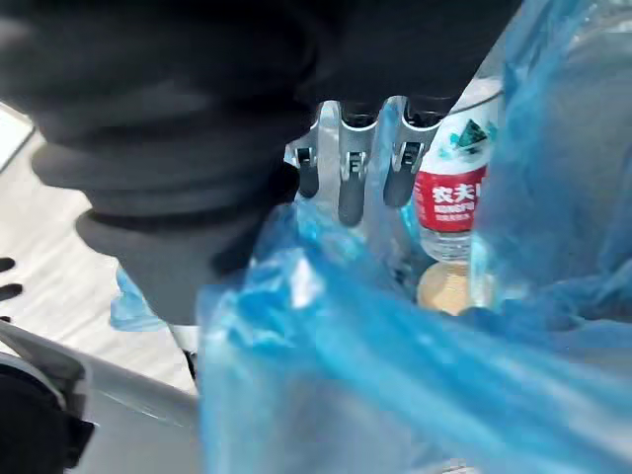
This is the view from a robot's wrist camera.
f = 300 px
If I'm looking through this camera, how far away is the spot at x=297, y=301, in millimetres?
73 millimetres
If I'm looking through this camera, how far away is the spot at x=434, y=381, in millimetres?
77 millimetres
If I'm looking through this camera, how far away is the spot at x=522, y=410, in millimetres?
76 millimetres
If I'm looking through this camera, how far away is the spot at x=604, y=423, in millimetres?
72 millimetres
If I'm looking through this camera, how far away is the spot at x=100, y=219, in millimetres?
63 millimetres
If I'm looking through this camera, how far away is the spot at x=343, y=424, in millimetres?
88 millimetres
